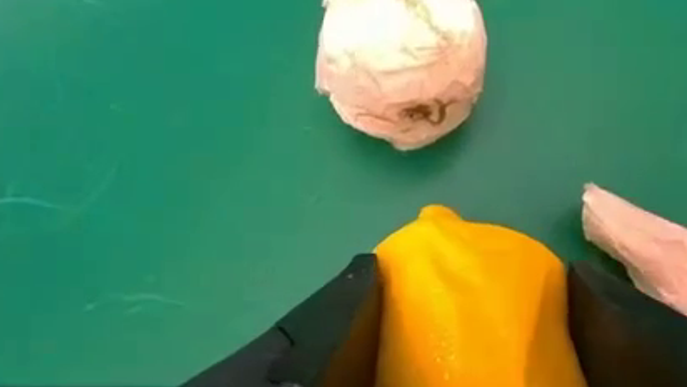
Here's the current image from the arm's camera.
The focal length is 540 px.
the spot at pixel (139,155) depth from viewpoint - 14.6 centimeters.
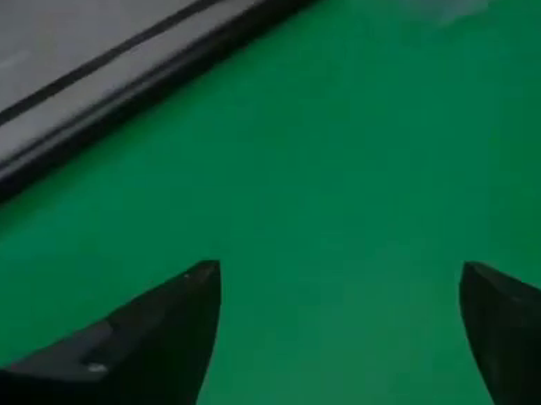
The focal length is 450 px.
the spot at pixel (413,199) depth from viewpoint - 28.9 centimeters.
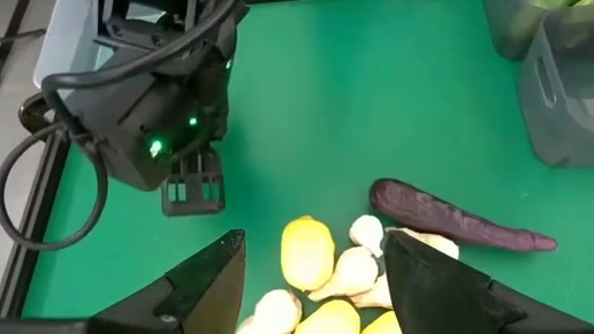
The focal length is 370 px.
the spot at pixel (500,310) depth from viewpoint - 6.3 centimeters.
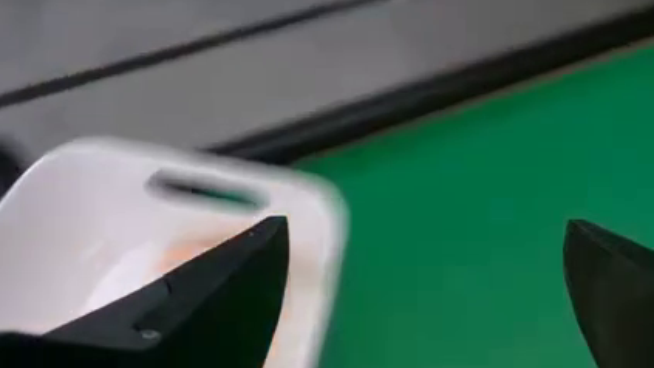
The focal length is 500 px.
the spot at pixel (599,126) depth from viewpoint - 33.2 centimeters.
